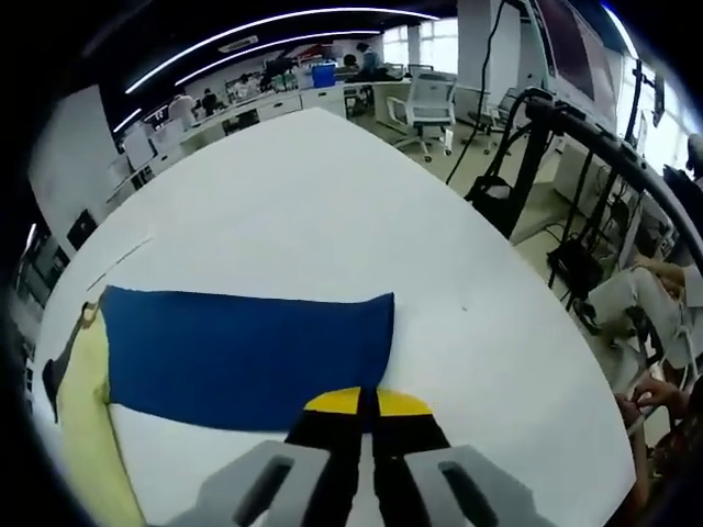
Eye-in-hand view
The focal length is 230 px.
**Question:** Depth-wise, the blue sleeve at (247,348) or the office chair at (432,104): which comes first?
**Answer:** the blue sleeve

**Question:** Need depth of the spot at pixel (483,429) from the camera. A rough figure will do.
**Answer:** 11 centimetres

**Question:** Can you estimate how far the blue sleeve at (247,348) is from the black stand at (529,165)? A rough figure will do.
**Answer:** 54 centimetres

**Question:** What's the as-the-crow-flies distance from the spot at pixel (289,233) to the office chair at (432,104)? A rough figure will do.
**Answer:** 216 centimetres

